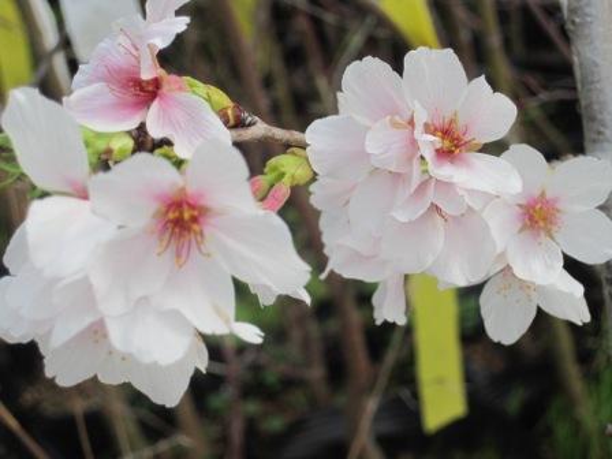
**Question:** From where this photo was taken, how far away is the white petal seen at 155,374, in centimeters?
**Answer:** 25.9cm

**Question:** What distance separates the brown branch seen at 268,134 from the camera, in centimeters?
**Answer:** 25.8cm

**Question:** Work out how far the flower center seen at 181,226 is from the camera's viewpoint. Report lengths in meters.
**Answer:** 0.242m

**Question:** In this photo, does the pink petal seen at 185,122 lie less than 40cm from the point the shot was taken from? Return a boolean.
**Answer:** True

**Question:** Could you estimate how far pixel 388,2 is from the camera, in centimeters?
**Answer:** 37.9cm

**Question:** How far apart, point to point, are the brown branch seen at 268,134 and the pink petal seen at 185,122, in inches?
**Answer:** 0.8in

